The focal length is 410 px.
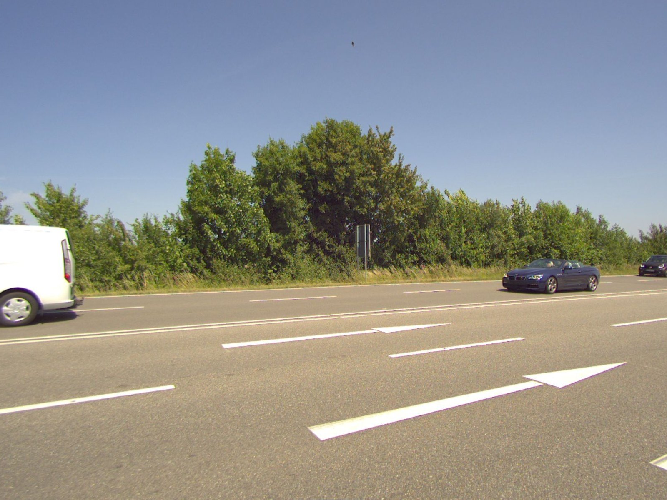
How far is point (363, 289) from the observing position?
15.5 metres

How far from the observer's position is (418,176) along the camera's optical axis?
27881 millimetres

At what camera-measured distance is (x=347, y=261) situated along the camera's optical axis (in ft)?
77.8

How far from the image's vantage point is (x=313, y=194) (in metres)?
24.6

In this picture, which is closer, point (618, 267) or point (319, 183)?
point (319, 183)

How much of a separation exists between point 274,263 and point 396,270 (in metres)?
7.53

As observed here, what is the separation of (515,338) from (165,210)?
18.9 metres

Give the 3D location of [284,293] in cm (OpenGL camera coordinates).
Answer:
(-166, -142, -1377)

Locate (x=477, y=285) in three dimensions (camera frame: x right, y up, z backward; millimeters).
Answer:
(6202, -1459, -17600)

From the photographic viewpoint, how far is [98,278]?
8.86 meters

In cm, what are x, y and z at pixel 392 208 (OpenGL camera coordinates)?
(352, 234, -2442)

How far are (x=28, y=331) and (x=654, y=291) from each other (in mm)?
19679

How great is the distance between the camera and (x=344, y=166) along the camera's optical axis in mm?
23102

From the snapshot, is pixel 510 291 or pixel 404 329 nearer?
pixel 404 329

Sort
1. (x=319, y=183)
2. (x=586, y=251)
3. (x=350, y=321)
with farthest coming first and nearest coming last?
(x=586, y=251) > (x=319, y=183) > (x=350, y=321)

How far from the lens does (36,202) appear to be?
18488 mm

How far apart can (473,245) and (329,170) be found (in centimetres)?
1259

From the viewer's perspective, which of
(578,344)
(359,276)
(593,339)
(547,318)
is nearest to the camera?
(578,344)

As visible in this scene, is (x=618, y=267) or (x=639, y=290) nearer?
(x=639, y=290)

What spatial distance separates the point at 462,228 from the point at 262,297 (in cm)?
2118

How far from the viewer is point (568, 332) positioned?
7.59 metres

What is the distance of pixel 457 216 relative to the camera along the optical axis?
2949 cm

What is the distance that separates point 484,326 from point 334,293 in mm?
6582
